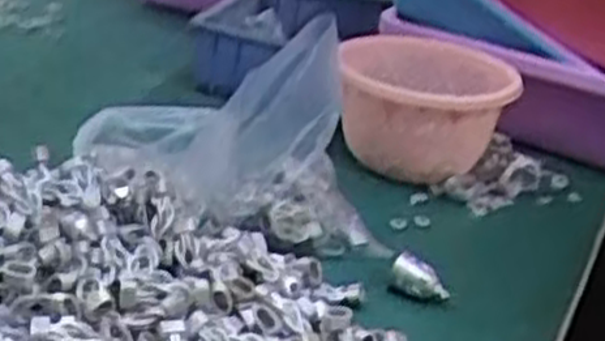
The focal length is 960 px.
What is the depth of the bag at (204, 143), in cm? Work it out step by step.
Opposite edges: (72, 143), (391, 253)
Physical span ≈ 23.1 cm
Span in the image = √((391 − 72)² + (253 − 143)²) = 337 px
Depth = focal length × physical span ÷ span in the image = 960 × 23.1 ÷ 337 = 65.8 cm
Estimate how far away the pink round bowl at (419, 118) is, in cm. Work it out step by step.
Opposite edges: (342, 91), (523, 91)
Physical span ≈ 14.4 cm
Span in the image = 523 − 342 = 181 px
Depth = focal length × physical span ÷ span in the image = 960 × 14.4 ÷ 181 = 76.4 cm
